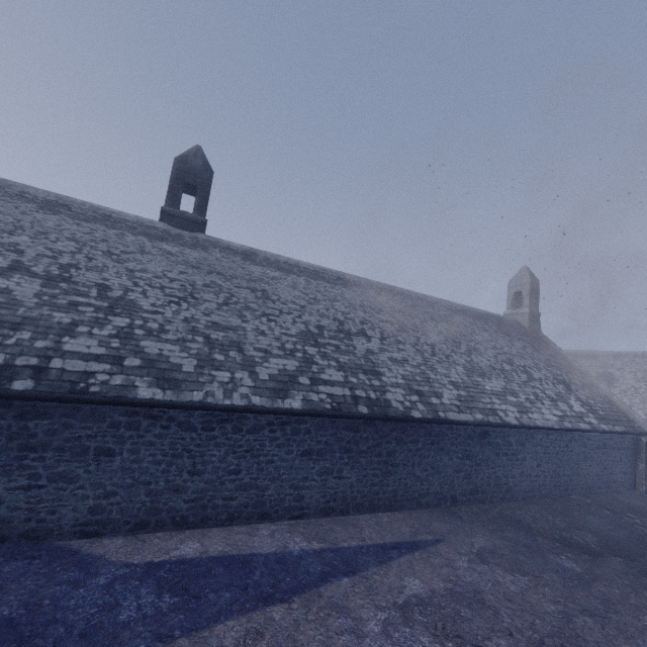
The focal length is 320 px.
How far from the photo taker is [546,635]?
5.70 m

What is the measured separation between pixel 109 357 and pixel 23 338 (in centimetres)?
170

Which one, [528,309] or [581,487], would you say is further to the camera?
[528,309]

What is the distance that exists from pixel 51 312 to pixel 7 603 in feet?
18.7

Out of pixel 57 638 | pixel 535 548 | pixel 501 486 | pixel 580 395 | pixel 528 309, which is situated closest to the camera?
pixel 57 638

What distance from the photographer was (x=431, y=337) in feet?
50.4

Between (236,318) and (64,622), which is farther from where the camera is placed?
(236,318)

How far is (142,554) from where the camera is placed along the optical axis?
641 cm

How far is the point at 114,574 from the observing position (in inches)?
227

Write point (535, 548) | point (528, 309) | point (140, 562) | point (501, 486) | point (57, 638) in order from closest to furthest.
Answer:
1. point (57, 638)
2. point (140, 562)
3. point (535, 548)
4. point (501, 486)
5. point (528, 309)

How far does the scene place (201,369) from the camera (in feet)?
27.6

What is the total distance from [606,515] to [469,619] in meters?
10.4

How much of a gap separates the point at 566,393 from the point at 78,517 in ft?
66.0

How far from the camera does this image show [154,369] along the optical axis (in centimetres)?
782

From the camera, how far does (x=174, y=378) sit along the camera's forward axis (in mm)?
7848

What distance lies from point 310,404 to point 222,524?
3518 millimetres

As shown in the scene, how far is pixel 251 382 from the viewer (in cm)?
872

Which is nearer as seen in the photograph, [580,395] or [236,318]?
[236,318]

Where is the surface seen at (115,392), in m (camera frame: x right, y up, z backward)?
(-4.47, -1.49, -6.96)

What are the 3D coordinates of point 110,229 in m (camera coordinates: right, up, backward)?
(-7.88, 3.46, -11.98)

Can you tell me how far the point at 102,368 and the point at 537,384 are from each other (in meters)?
17.9

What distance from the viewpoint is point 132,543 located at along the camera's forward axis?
6.72m

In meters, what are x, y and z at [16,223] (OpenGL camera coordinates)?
(-9.53, 3.09, -10.05)
